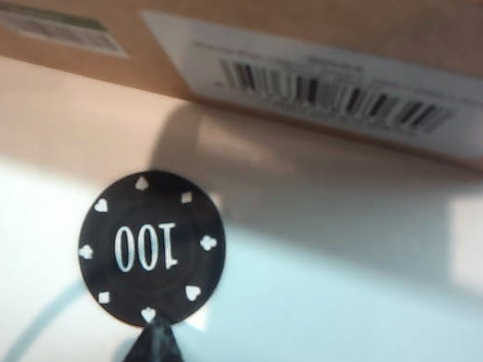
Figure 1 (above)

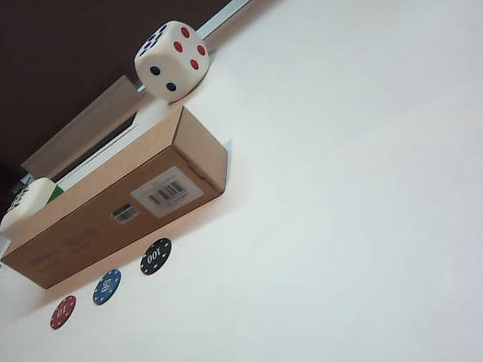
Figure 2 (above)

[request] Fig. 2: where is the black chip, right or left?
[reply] left
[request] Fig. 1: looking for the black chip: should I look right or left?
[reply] left
